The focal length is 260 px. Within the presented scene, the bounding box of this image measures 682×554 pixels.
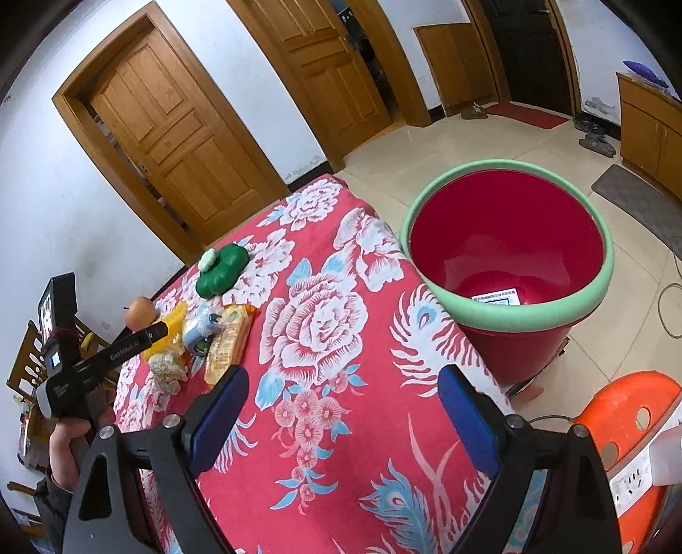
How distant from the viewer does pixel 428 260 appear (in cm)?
31.8

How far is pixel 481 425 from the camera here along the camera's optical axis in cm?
6.9

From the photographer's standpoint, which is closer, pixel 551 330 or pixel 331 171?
pixel 551 330

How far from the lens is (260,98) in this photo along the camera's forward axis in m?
1.272

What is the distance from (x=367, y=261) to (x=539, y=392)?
23.87 inches

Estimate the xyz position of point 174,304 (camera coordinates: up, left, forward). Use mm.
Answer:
(-15, 308, 411)

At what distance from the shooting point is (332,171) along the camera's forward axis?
5.912 ft

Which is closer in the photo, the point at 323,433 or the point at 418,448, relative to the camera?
the point at 418,448

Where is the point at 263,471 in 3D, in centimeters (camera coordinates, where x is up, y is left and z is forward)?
(-13.3, 6.0, 16.1)

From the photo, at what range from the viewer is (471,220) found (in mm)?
331

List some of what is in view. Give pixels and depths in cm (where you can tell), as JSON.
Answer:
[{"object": "red bin", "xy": [512, 256], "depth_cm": 36.1}, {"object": "orange stool", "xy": [627, 431]}]

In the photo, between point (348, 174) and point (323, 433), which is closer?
point (323, 433)

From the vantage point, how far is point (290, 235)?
1.150 feet

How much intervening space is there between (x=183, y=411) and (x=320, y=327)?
0.189 metres

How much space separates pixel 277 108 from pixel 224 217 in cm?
99.8

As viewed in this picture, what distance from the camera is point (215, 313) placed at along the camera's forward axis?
0.897 ft

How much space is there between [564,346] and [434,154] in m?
1.498

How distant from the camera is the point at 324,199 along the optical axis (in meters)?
0.373
